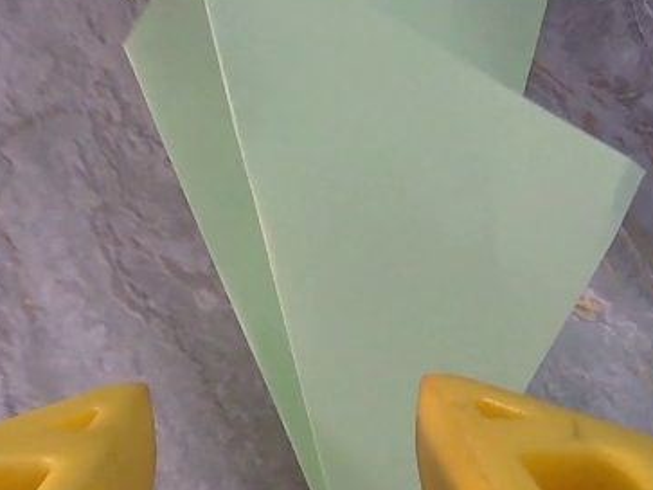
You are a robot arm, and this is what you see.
gripper-frame vertical shift to the paper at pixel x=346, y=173 ... up: 1.1 cm
L/R of the paper w.r.t. gripper ... right
jaw tips to the paper forward along the gripper's axis ... 4.8 cm
